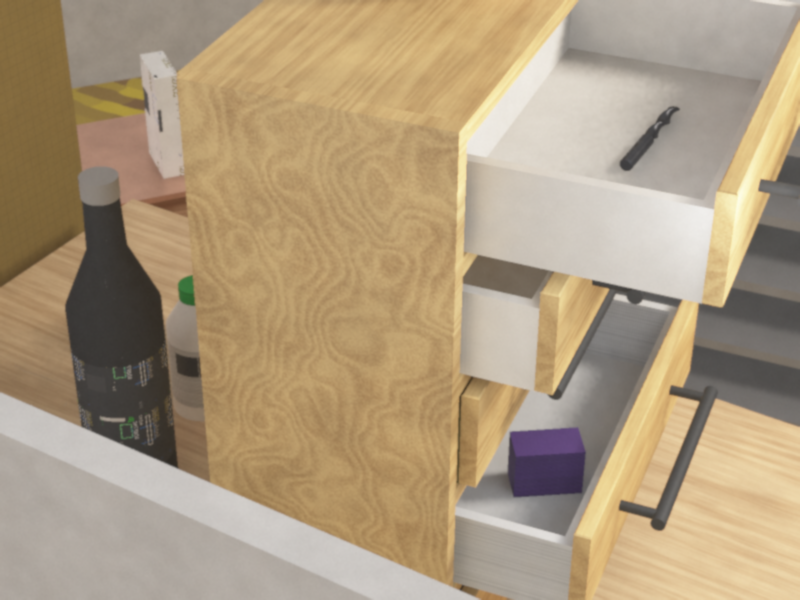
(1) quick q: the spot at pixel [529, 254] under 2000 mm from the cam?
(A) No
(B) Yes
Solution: (B) Yes
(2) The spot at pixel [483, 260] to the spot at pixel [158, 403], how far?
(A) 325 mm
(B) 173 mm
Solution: (A) 325 mm
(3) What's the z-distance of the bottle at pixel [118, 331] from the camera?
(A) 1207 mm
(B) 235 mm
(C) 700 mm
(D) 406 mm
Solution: (A) 1207 mm
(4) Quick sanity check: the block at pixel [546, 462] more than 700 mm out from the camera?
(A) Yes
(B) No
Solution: (A) Yes
